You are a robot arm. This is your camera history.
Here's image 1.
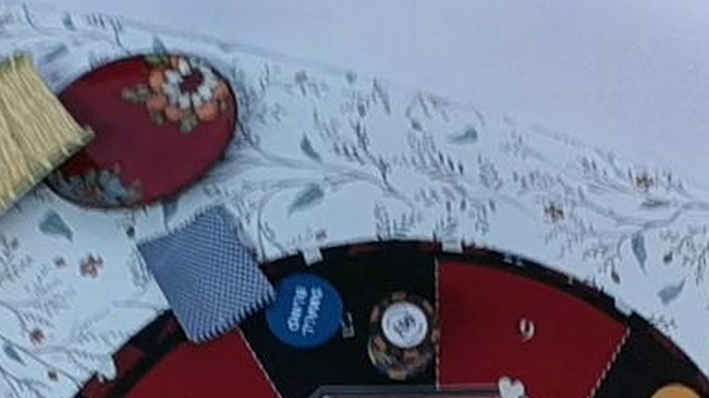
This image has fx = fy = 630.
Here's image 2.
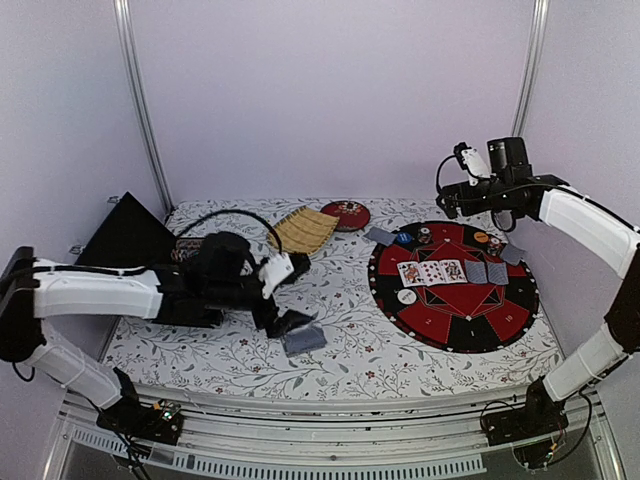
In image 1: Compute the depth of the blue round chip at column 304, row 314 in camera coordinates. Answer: 383 millimeters
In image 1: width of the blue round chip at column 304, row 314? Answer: 48 millimeters
